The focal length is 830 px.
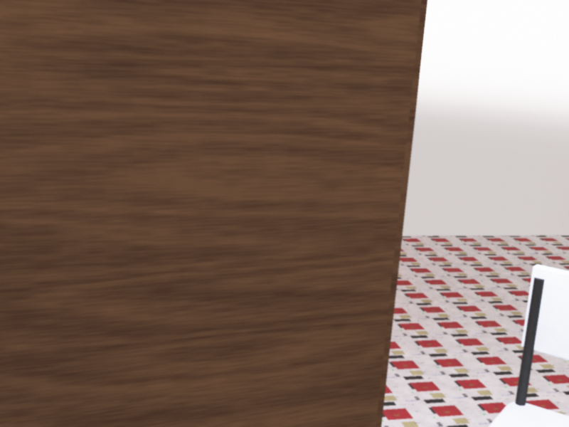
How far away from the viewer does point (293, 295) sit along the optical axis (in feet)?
1.25

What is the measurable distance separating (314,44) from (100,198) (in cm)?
11.1

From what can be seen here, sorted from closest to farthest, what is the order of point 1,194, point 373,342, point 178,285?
1. point 1,194
2. point 178,285
3. point 373,342

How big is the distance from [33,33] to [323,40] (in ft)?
0.39

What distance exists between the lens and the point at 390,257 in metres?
0.40

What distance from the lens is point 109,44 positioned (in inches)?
12.51

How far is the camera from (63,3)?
0.31 m

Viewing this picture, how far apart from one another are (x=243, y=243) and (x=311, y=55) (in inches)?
3.40

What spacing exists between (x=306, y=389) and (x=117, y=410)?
91 mm

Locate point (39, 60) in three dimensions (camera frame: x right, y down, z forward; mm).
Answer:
(-91, -57, 309)

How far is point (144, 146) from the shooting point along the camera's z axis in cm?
33.4

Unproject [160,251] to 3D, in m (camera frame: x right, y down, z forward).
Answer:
(-0.052, 0.016, 0.348)

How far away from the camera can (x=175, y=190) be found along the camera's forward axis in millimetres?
344

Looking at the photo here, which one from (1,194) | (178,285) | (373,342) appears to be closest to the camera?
(1,194)

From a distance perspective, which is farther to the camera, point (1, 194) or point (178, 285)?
point (178, 285)

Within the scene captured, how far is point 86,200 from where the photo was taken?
1.081 feet

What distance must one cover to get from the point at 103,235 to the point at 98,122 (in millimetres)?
46

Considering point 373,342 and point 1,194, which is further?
point 373,342

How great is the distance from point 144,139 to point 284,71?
66 mm

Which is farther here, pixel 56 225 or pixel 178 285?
pixel 178 285

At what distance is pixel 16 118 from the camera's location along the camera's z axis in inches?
12.23

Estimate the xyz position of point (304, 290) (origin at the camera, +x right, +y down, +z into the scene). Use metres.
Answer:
(0.009, 0.035, 0.382)

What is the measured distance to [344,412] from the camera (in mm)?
410
